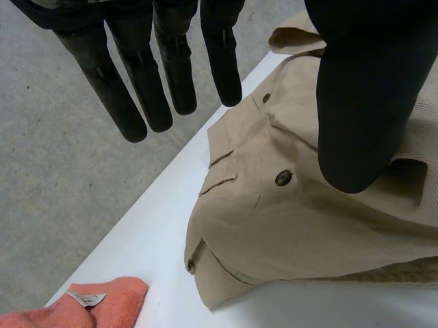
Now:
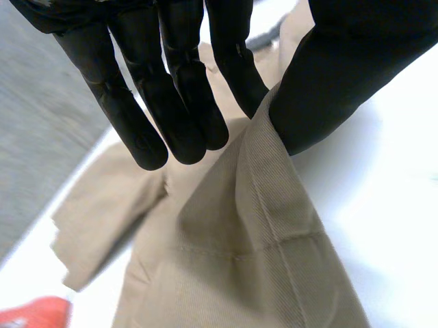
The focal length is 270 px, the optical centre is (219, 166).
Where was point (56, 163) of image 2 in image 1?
[151, 158]
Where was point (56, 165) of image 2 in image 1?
[150, 160]
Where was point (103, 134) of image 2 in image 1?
[194, 134]
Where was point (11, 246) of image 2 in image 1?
[108, 230]
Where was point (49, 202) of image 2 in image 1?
[142, 194]
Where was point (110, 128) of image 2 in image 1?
[201, 128]
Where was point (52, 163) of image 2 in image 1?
[147, 158]
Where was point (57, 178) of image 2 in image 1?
[150, 172]
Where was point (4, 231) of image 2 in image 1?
[104, 215]
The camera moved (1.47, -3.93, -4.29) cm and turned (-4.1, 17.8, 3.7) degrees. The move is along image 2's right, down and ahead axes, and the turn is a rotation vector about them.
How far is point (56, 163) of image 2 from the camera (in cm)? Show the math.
Same point in image 1: (151, 158)
Lens distortion: small
Corrected for the turn = (151, 158) rotated by (4.1, -17.8, -3.7) degrees = (49, 144)
Disparity in y = 144 - 163 = -19 px
Pixels from centre = 144 - 166 = -22 px
Depth = (focal length * move down - pixels from centre * move ahead) / disparity = (270 * (-3.93) - (-22) * (-4.29)) / (-19) = (-1061.1 - 94.38) / (-19) = -1155.48 / (-19) = 60.8 cm
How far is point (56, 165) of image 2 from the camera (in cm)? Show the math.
Same point in image 1: (150, 160)
Lens distortion: small
Corrected for the turn = (150, 160) rotated by (4.1, -17.8, -3.7) degrees = (48, 146)
Disparity in y = 146 - 165 = -19 px
Pixels from centre = 146 - 166 = -20 px
Depth = (focal length * move down - pixels from centre * move ahead) / disparity = (270 * (-3.93) - (-20) * (-4.29)) / (-19) = (-1061.1 - 85.8) / (-19) = -1146.9 / (-19) = 60.4 cm
